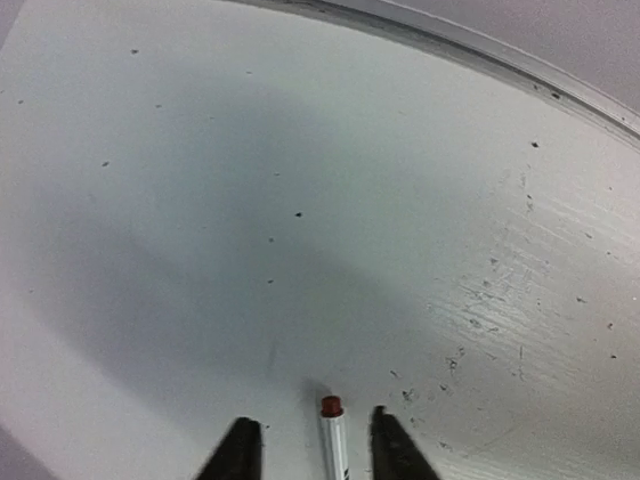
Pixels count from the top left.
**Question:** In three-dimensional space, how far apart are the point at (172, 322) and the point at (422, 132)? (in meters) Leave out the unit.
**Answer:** 0.159

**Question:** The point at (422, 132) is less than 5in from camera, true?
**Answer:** nope

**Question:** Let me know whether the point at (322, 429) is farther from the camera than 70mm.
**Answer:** yep

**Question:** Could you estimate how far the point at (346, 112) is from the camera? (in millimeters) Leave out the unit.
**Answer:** 182

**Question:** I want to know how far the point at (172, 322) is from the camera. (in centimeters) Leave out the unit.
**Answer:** 19.6

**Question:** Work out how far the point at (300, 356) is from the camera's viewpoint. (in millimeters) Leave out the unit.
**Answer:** 183

